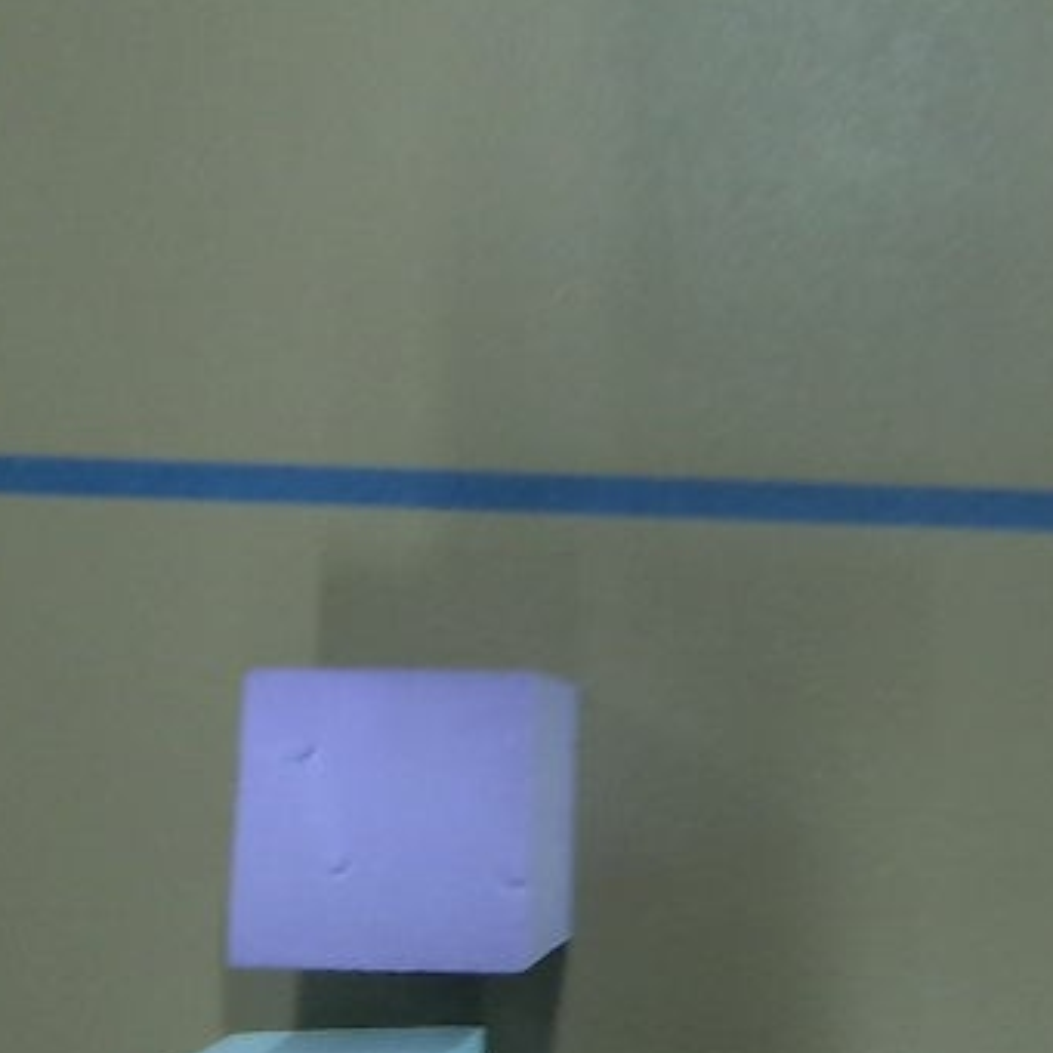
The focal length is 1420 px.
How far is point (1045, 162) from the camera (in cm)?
35.6
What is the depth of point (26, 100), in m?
0.37
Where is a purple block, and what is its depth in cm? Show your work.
Location: (406, 798)
Edge pixels: (398, 971), (407, 671)
Span in pixels = √((407 - 398)² + (971 - 671)²) = 300 px
Actual span ≈ 6.0 cm
Distance from the camera = focal length · actual span / span in pixels = 1420 · 6.0 / 300 = 28.4 cm
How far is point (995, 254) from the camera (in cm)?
35.5
